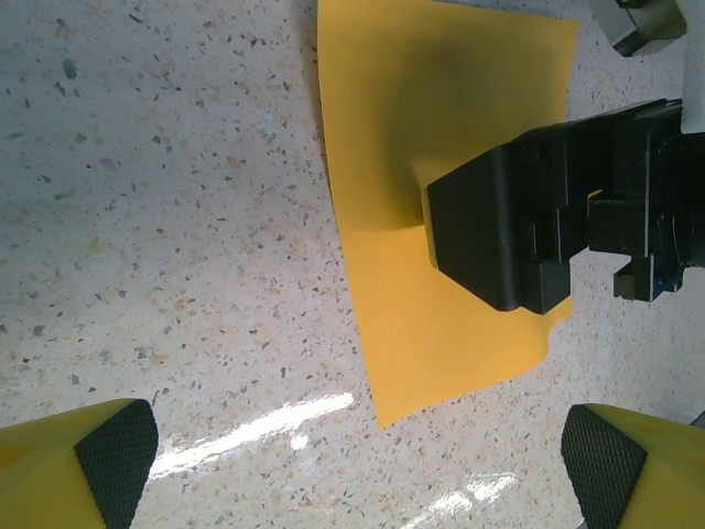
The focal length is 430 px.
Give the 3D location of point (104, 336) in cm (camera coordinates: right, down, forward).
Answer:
(-7.9, 2.3, 13.5)

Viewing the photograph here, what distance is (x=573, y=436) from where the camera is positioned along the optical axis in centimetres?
8.8

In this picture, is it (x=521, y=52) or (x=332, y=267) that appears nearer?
(x=332, y=267)

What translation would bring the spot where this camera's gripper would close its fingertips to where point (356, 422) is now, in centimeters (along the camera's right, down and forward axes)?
(0.1, 3.8, 10.3)

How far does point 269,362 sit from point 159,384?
0.04m

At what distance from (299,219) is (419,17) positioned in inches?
4.60

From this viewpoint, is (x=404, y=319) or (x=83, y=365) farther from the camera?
(x=404, y=319)

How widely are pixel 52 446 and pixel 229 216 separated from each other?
0.10 metres

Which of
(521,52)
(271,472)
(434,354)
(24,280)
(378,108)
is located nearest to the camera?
(24,280)

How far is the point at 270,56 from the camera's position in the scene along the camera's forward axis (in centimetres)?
16.2

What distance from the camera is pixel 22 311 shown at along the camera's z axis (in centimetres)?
12.3

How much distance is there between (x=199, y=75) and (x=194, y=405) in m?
0.12

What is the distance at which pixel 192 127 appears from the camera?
0.15 metres

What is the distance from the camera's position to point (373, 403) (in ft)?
0.66

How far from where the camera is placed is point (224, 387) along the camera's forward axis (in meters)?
0.16

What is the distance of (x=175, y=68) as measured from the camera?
0.14m

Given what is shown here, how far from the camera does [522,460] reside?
0.28 metres

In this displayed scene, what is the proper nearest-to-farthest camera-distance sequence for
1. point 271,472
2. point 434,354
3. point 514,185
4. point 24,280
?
point 24,280
point 514,185
point 271,472
point 434,354

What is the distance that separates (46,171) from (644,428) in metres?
0.16

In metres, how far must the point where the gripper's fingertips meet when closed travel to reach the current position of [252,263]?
0.09

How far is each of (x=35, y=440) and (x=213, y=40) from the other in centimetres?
13.3

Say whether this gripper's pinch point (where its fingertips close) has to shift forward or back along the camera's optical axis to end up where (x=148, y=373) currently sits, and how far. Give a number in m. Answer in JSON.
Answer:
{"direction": "forward", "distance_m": 0.050}

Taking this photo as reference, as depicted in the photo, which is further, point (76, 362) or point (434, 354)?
point (434, 354)

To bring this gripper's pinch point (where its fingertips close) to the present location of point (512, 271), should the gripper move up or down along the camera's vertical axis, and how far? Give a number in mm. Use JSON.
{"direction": "up", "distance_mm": 32}

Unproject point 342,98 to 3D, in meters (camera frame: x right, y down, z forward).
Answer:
(-0.004, -0.070, 0.181)

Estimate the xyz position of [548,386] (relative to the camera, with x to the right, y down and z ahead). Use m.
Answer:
(0.133, 0.083, 0.289)

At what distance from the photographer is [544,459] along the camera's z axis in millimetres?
292
